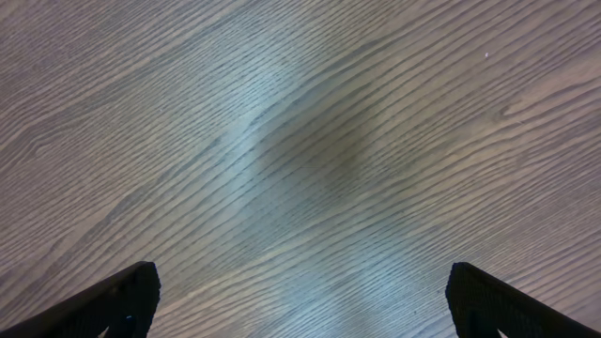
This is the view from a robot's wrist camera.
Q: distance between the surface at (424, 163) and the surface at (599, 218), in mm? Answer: About 192 mm, straight-line.
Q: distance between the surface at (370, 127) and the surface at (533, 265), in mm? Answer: About 230 mm, straight-line.
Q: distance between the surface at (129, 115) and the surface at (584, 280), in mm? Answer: About 494 mm, straight-line.
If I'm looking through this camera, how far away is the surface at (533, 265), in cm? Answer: I'd estimate 31.7 cm.
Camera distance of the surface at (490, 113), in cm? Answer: Its depth is about 28.7 cm.
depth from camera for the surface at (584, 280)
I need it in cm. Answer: 32.1 cm, roughly.
